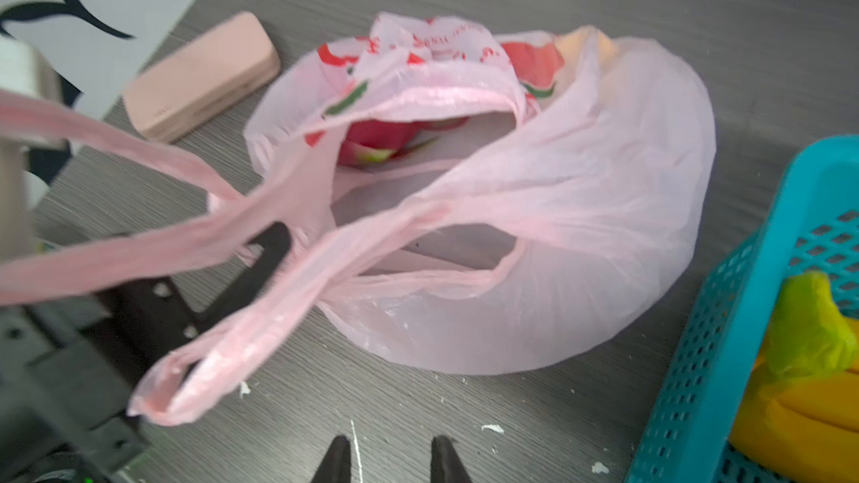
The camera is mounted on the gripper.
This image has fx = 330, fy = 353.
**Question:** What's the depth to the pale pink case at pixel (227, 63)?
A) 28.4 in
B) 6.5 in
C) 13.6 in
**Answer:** C) 13.6 in

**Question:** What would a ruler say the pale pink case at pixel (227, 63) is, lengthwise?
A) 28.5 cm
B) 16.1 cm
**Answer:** B) 16.1 cm

